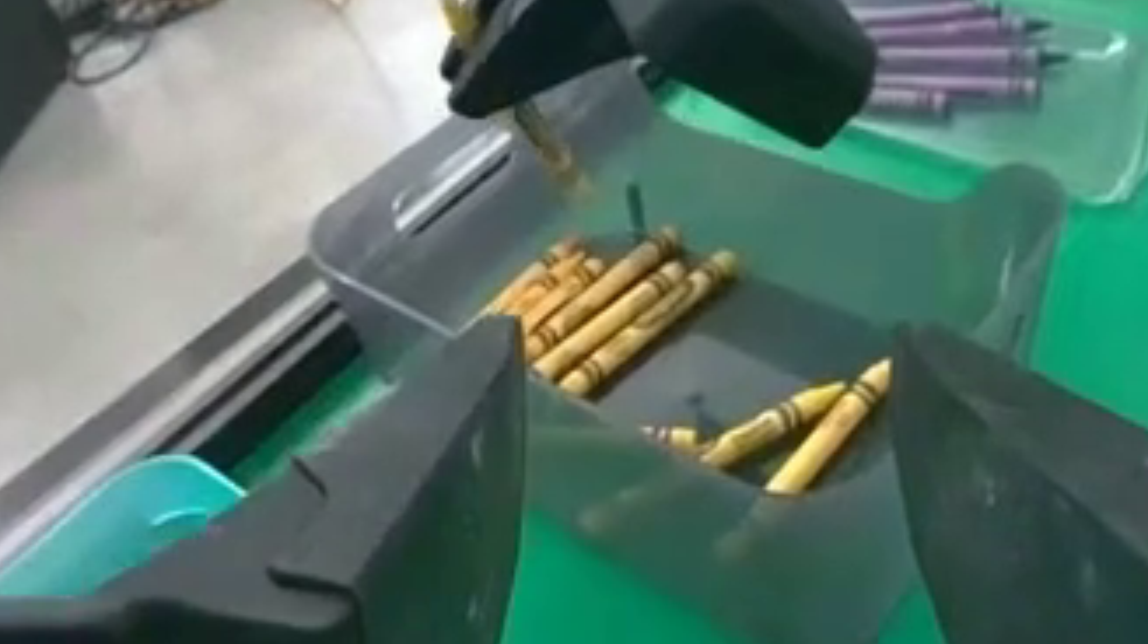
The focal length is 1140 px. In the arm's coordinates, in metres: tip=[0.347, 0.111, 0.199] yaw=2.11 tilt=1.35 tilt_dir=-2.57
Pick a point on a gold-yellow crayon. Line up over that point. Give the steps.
Gold-yellow crayon: pixel (859, 404)
Going straight down, the gripper lands: below the picture
Offset right in the picture ~ 0.040 m
Offset up in the picture ~ 0.174 m
Picture right, in the arm's axes = (cos(yaw), sin(yaw)) = (cos(2.11), sin(2.11)) = (-0.513, 0.858)
Picture up, in the arm's axes = (-sin(yaw), cos(yaw)) = (-0.858, -0.513)
Move = offset right * picture right + offset up * picture up = 0.040 * (-0.513, 0.858) + 0.174 * (-0.858, -0.513) = (-0.170, -0.055) m
Goal = tip + move = (0.347, 0.111) + (-0.170, -0.055) = (0.177, 0.056) m
Length of the move = sqrt((-0.170)**2 + (-0.055)**2) = 0.179 m
Already lined up (within 0.02 m)? 0.179 >= 0.02, so no
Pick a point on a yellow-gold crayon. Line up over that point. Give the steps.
Yellow-gold crayon: pixel (712, 278)
Going straight down, the gripper lands: below the picture
Offset right in the picture ~ 0.000 m
Offset up in the picture ~ 0.244 m
Picture right, in the arm's axes = (cos(yaw), sin(yaw)) = (cos(2.11), sin(2.11)) = (-0.513, 0.858)
Picture up, in the arm's axes = (-sin(yaw), cos(yaw)) = (-0.858, -0.513)
Move = offset right * picture right + offset up * picture up = 0.000 * (-0.513, 0.858) + 0.244 * (-0.858, -0.513) = (-0.209, -0.125) m
Goal = tip + move = (0.347, 0.111) + (-0.209, -0.125) = (0.138, -0.014) m
Length of the move = sqrt((-0.209)**2 + (-0.125)**2) = 0.244 m
Already lined up (within 0.02 m)? 0.244 >= 0.02, so no
